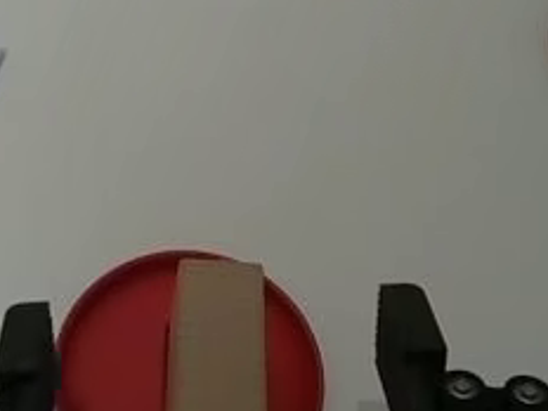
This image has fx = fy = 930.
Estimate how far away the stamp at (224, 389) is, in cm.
18.2
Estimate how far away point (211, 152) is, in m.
0.271
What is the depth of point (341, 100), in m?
0.288
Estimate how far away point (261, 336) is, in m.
0.193
